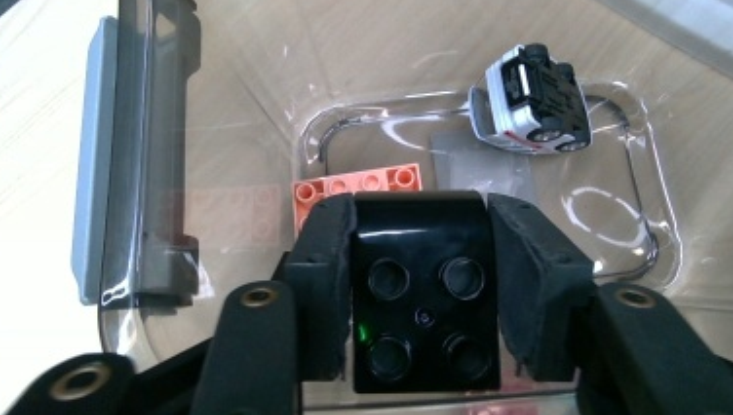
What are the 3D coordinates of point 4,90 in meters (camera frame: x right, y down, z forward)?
(-0.220, -0.071, 0.265)

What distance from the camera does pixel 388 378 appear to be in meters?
0.090

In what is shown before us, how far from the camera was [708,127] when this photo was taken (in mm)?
228

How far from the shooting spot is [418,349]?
0.091 metres

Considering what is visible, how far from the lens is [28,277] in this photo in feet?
0.774

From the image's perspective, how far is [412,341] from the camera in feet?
0.299

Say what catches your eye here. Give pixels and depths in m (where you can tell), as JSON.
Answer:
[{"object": "black four-stud plastic brick", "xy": [424, 302], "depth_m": 0.092}, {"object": "orange flat brick", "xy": [359, 188]}]

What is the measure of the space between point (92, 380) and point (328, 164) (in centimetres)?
18.5

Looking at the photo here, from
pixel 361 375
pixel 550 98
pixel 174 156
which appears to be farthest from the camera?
pixel 550 98

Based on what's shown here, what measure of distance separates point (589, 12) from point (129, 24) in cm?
24.9

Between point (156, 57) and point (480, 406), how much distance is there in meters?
0.199

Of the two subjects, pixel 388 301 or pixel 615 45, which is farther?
pixel 615 45

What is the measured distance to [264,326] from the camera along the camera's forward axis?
65mm

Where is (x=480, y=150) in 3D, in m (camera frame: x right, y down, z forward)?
(0.062, -0.031, 0.229)

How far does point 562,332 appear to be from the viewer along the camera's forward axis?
0.074 meters

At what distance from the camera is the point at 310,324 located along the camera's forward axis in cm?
7.6

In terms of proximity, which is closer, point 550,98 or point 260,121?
point 550,98

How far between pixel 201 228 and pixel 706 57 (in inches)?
11.91
